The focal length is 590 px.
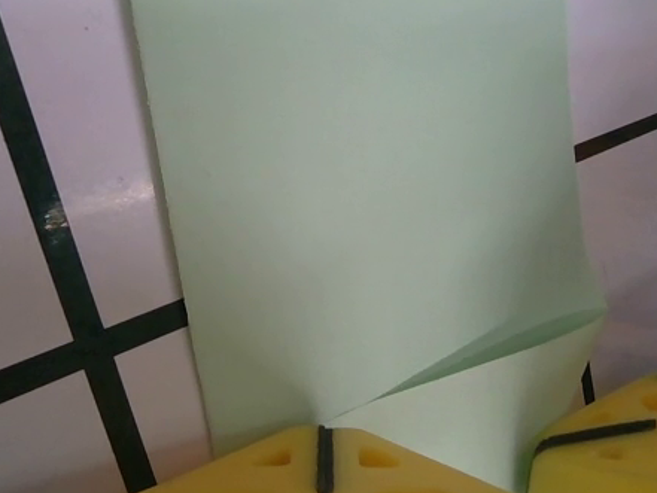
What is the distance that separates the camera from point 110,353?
0.08 metres

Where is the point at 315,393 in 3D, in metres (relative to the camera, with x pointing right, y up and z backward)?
(-0.002, -0.024, -0.096)

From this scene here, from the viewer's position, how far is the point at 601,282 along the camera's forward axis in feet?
0.46

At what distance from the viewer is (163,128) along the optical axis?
0.08 meters

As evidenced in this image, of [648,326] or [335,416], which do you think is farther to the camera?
[648,326]

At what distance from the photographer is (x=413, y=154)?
106 mm

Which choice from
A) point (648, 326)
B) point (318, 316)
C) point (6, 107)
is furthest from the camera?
point (648, 326)

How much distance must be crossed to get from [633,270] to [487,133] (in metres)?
0.06

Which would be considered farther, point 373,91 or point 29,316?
point 373,91

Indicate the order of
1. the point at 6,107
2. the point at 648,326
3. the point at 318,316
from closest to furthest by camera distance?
the point at 6,107 → the point at 318,316 → the point at 648,326

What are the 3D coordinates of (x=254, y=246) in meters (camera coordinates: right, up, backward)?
(-0.011, 0.000, -0.089)

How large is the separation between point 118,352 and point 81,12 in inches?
1.74

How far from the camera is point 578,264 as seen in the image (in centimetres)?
13.5

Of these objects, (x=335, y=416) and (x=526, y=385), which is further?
(x=526, y=385)

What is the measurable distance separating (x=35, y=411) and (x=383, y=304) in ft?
0.19

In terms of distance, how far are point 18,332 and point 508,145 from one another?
9.4cm

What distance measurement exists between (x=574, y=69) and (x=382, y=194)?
0.203 ft

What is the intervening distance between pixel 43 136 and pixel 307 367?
52 mm

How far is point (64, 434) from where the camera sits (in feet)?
0.25

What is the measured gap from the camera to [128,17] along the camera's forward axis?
7.7 cm

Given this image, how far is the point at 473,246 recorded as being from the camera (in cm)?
11.5

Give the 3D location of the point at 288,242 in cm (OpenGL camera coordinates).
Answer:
(-0.6, 0.1, -9.2)

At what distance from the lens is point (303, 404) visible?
9.5 centimetres
